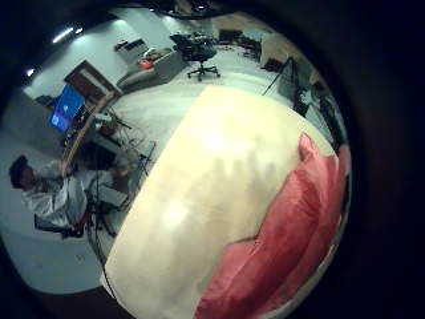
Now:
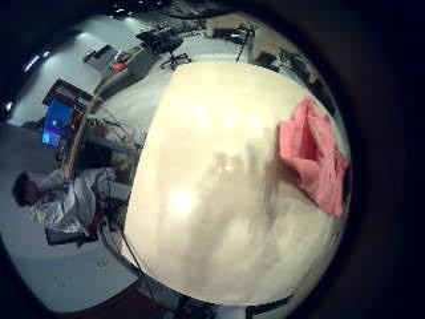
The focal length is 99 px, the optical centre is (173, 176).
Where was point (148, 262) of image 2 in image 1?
[123, 299]
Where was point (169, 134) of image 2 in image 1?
[165, 209]
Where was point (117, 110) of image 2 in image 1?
[133, 109]
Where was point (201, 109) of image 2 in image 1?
[220, 188]
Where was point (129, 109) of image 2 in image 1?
[145, 111]
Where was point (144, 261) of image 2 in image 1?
[119, 296]
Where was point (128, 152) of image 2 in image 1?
[131, 159]
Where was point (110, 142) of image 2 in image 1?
[115, 145]
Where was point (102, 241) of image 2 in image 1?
[87, 235]
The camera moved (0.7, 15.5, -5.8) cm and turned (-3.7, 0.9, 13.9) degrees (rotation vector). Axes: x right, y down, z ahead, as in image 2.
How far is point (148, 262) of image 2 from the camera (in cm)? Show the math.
Match in image 1: (123, 299)
Lens distortion: too large to triangulate
Depth by eye ≈ 21.8 cm
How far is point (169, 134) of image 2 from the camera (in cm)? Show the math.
Match in image 1: (165, 209)
Lens distortion: small
With the camera's turn undone = (165, 209) rotated by (3.7, -0.9, -13.9) degrees = (171, 203)
Shift in y = 203 - 134 = 69 px
Pixels from centre = 203 - 176 = 27 px
Depth = (focal length × move down - pixels from centre × move ahead) / shift = (99 × 15.5 - 27 × (-5.8)) / 69 = (1534.5 - (-156.6)) / 69 = 1691.1 / 69 = 24.5 cm
